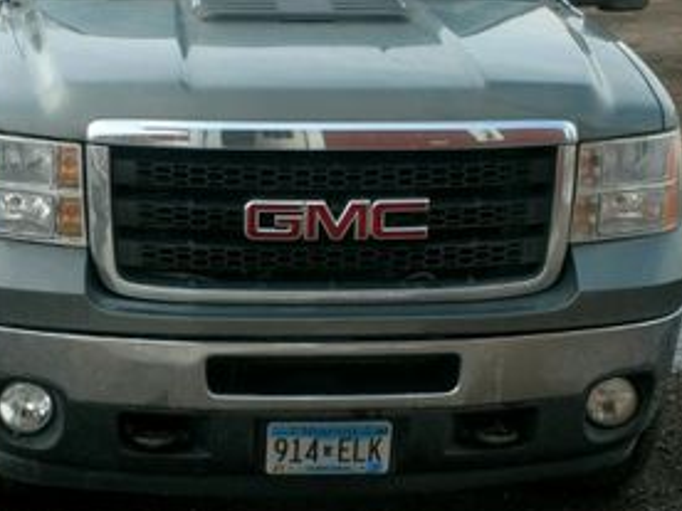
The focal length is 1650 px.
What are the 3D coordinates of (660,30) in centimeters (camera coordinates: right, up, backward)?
(287, 201, -1508)

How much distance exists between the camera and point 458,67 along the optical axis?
4.29m

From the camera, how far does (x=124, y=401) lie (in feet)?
12.8

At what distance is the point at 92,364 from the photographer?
390 cm

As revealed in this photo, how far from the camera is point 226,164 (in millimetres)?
3952

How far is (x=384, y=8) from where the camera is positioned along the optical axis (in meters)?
4.83

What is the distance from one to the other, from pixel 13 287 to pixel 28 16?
1.19 meters

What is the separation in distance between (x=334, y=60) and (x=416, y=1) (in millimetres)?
935

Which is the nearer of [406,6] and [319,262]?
[319,262]

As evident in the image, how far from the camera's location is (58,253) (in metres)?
3.97

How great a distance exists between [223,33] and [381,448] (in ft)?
4.10

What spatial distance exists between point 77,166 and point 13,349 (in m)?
0.47

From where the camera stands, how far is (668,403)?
5.68 meters

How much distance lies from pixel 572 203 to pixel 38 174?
132 cm

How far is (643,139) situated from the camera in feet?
14.0

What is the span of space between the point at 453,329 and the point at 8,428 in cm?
112

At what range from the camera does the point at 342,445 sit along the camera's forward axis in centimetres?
401

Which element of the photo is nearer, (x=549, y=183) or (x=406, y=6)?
(x=549, y=183)

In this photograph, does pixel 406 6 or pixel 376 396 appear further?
pixel 406 6

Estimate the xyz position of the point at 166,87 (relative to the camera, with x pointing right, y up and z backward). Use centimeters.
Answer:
(-43, 41, -405)

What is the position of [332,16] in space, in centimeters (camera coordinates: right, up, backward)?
(-3, 67, -470)
